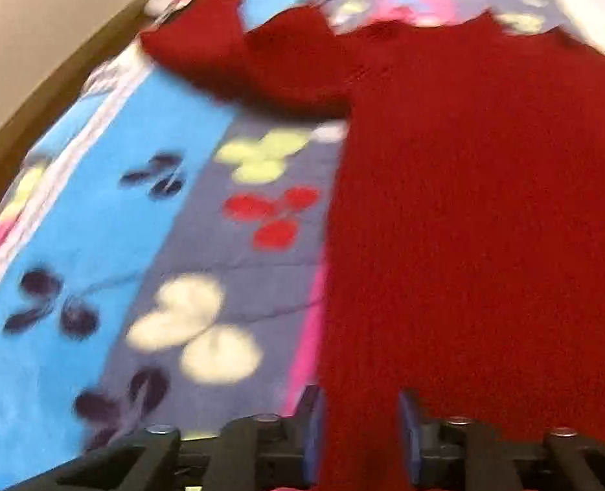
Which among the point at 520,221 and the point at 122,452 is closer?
the point at 122,452

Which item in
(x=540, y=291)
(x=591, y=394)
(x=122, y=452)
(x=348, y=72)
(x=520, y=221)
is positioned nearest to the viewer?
(x=122, y=452)

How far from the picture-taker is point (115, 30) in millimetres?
1709

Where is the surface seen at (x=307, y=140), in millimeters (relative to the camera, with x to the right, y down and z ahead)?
(3, -81, 370)

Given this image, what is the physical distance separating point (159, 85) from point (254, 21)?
0.188 metres

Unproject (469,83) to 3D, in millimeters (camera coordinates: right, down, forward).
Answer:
(151, -153, 412)

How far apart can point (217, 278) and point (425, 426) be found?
196 millimetres

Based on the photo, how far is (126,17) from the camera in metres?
1.762

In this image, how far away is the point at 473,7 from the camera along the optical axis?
62.1cm

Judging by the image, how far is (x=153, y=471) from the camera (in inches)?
2.98

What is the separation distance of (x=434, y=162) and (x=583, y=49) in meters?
0.360

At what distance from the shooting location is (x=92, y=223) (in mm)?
314

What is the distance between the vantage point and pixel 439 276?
0.886 ft

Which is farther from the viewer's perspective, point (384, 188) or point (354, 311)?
point (384, 188)

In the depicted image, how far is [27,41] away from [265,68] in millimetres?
1286

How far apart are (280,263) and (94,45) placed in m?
1.714

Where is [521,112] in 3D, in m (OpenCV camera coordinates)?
(0.190, -0.121, 0.384)

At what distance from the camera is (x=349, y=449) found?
0.688ft

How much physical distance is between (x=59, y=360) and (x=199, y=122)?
0.745 feet

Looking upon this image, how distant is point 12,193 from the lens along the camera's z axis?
0.353 m

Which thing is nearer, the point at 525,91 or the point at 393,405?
the point at 393,405

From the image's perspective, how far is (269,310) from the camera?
0.263m

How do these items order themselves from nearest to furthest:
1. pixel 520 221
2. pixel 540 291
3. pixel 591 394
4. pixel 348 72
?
pixel 591 394
pixel 540 291
pixel 520 221
pixel 348 72
